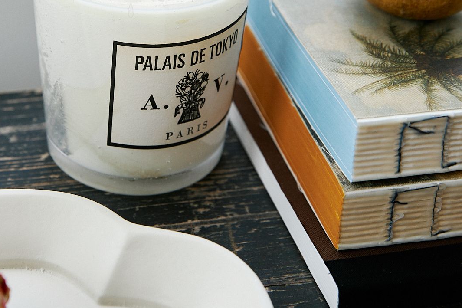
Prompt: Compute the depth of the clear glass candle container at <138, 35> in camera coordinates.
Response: ~41.7 cm

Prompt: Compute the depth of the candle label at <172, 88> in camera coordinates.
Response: ~43.2 cm

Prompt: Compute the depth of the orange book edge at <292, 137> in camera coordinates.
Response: ~45.3 cm

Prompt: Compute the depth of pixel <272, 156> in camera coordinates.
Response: ~46.8 cm

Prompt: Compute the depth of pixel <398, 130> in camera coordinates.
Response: ~40.2 cm

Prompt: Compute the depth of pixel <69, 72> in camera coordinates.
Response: ~43.8 cm

